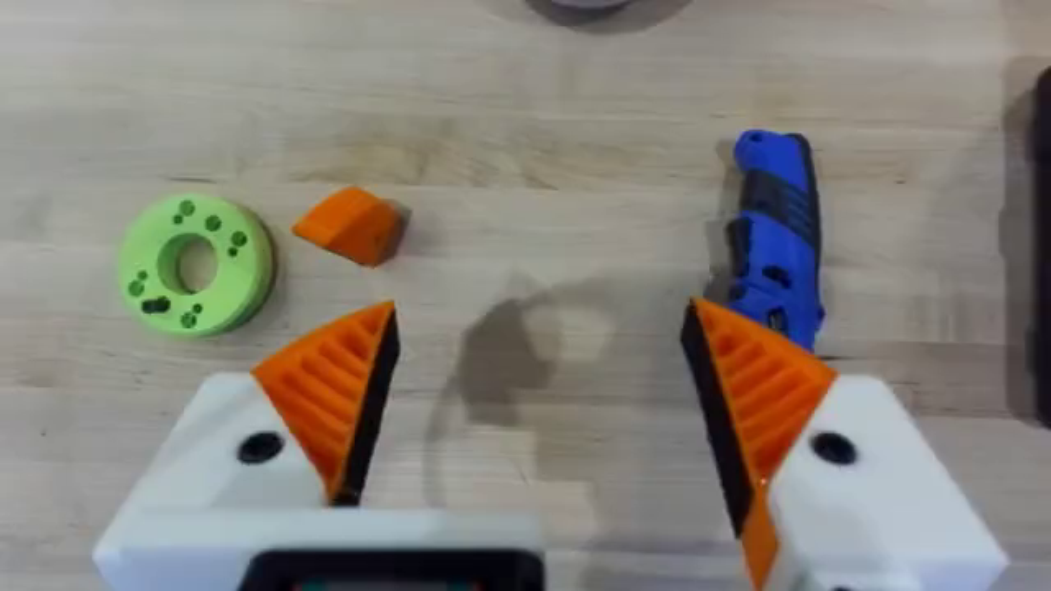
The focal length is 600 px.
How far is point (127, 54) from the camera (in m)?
0.40
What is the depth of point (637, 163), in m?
0.39
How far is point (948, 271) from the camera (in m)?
0.38
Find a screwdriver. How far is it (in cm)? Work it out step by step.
Location: (774, 233)
Opposite edges: (728, 238), (819, 240)
Apparent size = sqrt((819 - 728)^2 + (240 - 238)^2) = 91 px
Real size: about 5.1 cm
Distance from the camera = focal length * real size / apparent size = 600 * 5.1 / 91 = 33.6 cm
